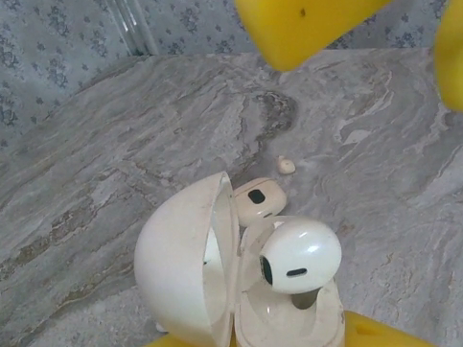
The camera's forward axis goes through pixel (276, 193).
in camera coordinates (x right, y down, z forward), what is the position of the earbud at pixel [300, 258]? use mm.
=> (4, 11, 64)
